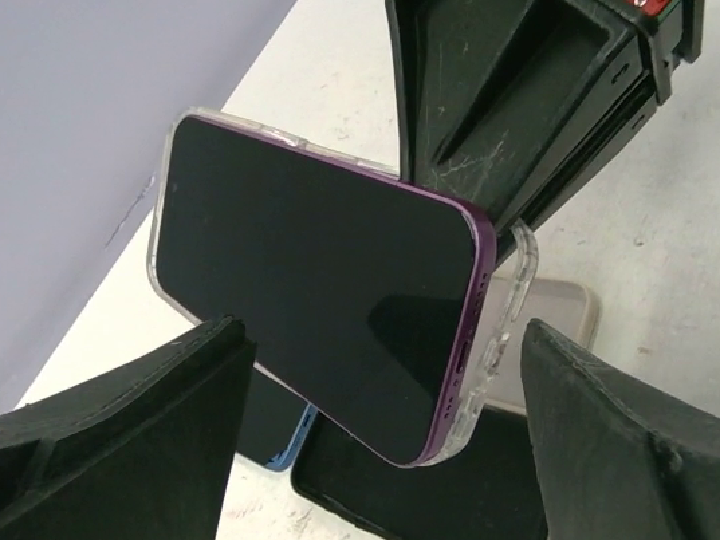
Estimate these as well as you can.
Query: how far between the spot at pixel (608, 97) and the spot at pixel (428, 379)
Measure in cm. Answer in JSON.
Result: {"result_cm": 7.8}
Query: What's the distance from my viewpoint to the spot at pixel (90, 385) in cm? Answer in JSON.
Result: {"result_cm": 10.0}
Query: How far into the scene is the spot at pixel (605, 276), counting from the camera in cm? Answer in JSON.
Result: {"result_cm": 29.8}
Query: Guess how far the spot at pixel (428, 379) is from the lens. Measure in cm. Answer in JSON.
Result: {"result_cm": 14.2}
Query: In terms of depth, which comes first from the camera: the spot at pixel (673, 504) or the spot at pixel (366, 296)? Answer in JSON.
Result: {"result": "spot at pixel (673, 504)"}
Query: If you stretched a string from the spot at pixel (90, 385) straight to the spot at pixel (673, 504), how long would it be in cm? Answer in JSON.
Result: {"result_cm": 8.8}
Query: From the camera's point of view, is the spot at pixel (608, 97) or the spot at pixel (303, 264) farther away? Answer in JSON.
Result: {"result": "spot at pixel (303, 264)"}
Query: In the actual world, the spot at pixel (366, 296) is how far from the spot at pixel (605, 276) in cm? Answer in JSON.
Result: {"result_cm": 19.2}
